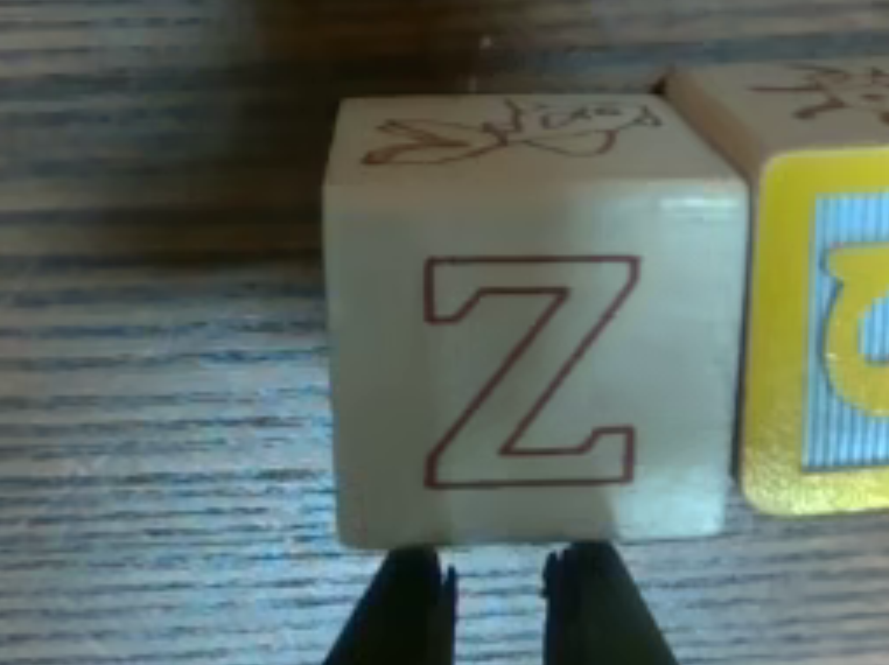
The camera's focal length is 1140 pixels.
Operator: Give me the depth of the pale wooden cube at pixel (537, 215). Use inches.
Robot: 3 inches
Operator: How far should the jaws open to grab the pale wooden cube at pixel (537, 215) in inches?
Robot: 1 inch
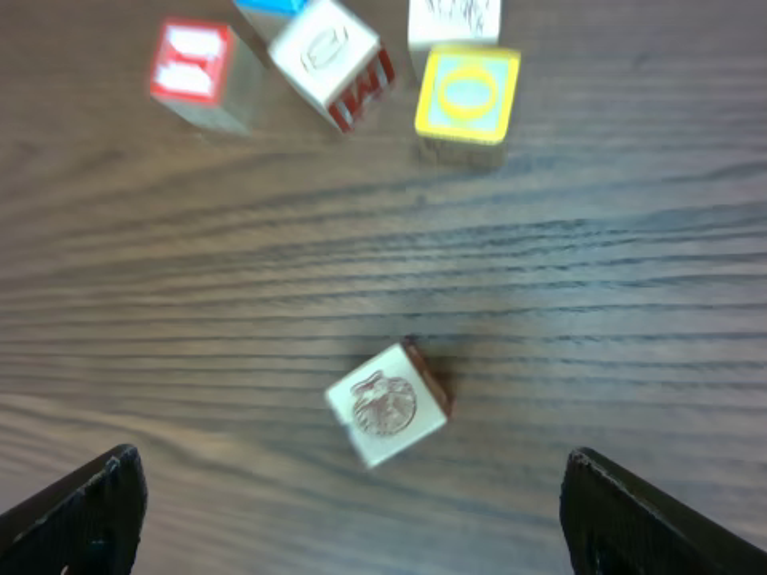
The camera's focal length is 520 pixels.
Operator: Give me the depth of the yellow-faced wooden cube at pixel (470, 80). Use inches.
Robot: 7 inches
